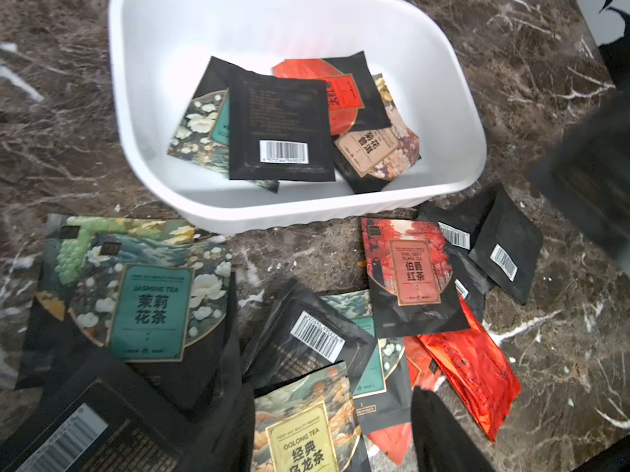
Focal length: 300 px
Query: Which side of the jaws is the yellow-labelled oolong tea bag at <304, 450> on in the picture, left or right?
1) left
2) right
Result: 1)
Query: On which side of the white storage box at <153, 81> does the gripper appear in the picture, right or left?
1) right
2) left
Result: 1)
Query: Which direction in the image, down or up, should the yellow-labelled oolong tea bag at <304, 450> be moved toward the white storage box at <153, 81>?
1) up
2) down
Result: 1)
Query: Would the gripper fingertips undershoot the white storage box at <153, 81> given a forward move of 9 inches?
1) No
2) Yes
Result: 1)
